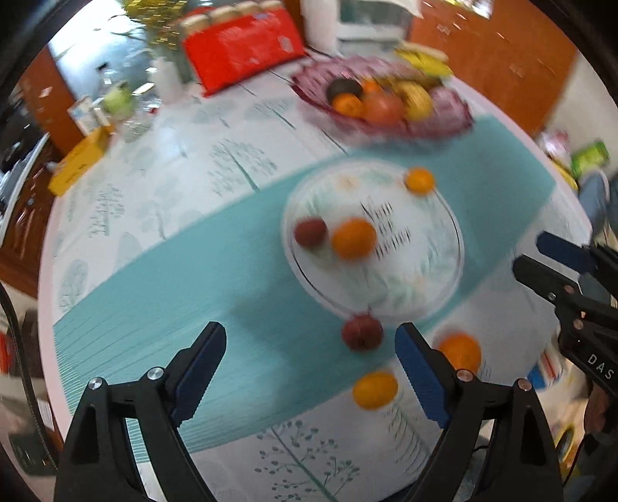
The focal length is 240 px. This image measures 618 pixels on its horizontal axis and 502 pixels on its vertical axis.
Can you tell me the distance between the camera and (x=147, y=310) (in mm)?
215

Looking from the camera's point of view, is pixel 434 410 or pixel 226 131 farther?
pixel 226 131

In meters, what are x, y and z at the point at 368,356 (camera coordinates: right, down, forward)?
(0.054, 0.084, 0.194)

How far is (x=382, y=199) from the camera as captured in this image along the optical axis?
25.8 centimetres

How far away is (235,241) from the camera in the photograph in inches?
9.58

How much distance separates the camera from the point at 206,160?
0.978 feet

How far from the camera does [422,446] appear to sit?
6.03 inches

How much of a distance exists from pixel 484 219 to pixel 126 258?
18.49 inches

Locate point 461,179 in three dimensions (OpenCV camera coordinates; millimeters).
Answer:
(220, -117, 272)

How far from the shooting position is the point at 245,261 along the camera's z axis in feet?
0.767

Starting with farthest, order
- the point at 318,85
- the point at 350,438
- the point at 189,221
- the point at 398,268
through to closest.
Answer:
1. the point at 318,85
2. the point at 189,221
3. the point at 398,268
4. the point at 350,438

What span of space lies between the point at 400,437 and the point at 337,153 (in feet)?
1.094

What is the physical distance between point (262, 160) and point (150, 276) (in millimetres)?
202

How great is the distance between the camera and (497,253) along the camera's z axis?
22.6 centimetres

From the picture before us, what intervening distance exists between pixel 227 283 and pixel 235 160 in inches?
6.88

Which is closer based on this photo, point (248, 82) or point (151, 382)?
point (151, 382)

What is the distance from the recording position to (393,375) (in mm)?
170

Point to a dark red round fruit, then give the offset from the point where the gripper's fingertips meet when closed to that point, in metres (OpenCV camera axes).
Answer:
(362, 332), offset (0.042, 0.020, 0.043)
